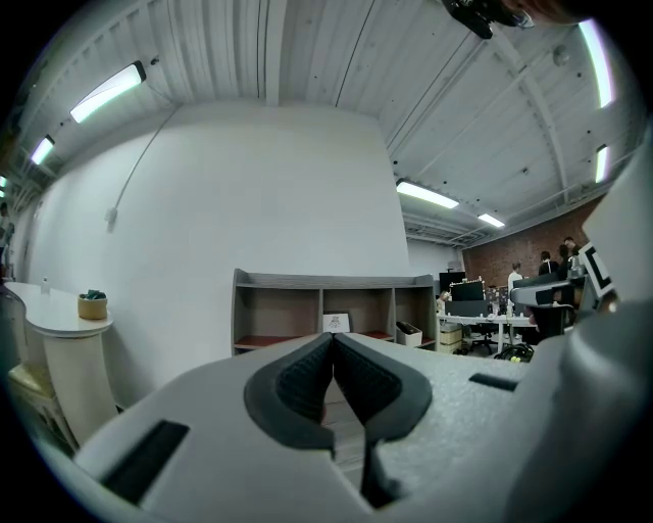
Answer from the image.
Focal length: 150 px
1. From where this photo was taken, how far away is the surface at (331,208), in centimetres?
78.3 cm.
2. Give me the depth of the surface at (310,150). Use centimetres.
85.0 cm.
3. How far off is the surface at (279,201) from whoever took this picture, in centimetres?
72.4 cm.
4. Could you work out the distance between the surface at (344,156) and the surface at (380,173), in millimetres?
267 mm.
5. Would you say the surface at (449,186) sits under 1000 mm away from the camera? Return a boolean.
False
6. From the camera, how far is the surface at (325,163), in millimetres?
852 mm.
